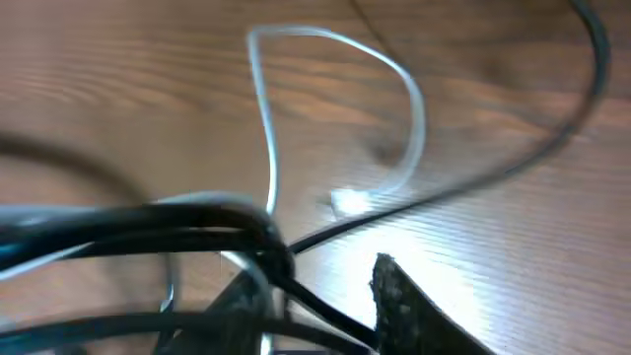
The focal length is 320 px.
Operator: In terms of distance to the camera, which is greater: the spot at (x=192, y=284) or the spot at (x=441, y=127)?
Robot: The spot at (x=192, y=284)
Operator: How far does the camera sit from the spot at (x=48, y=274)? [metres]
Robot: 0.520 m
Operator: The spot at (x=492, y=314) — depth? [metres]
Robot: 0.204 m
